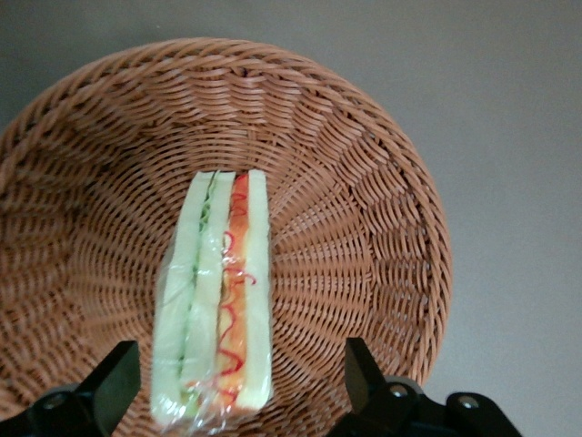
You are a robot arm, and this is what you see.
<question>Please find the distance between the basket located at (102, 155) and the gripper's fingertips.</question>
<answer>Roughly 16.1 cm.</answer>
